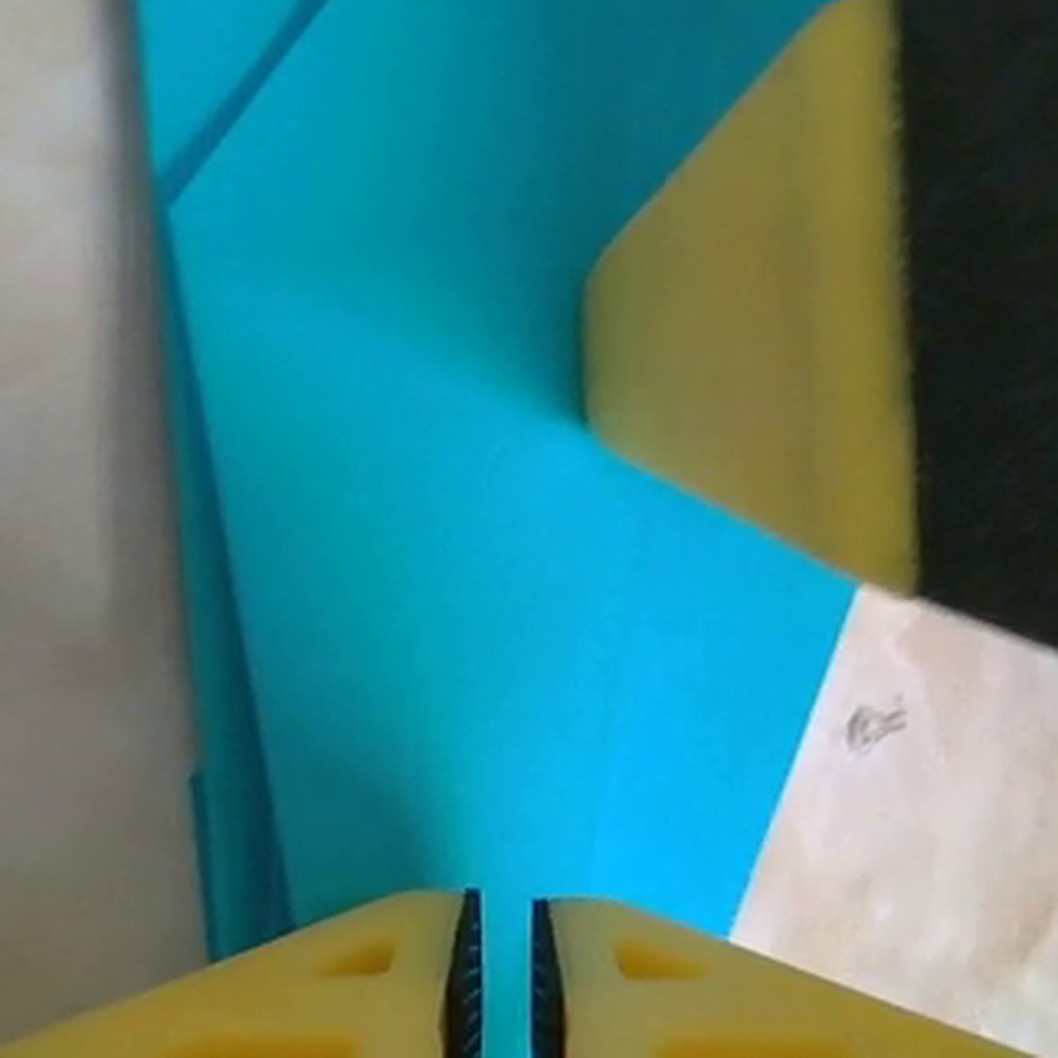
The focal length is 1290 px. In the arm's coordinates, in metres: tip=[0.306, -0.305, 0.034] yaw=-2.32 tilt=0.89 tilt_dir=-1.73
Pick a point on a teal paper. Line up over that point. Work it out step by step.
Teal paper: pixel (538, 673)
Where the gripper would land: (362, 902)
Gap right in the picture: about 0.020 m
Gap up in the picture: about 0.016 m
Picture right, in the arm's axes = (cos(yaw), sin(yaw)) = (cos(-2.32), sin(-2.32)) = (-0.681, -0.732)
Picture up, in the arm's axes = (-sin(yaw), cos(yaw)) = (0.732, -0.681)
Move = gap right * picture right + gap up * picture up = 0.020 * (-0.681, -0.732) + 0.016 * (0.732, -0.681) = (-0.002, -0.026) m
Target = tip + move = (0.306, -0.305) + (-0.002, -0.026) = (0.304, -0.331) m
Distance to move = sqrt((-0.002)^2 + (-0.026)^2) = 0.026 m
Already lined up (within 0.02 m)? 0.026 >= 0.02, so no
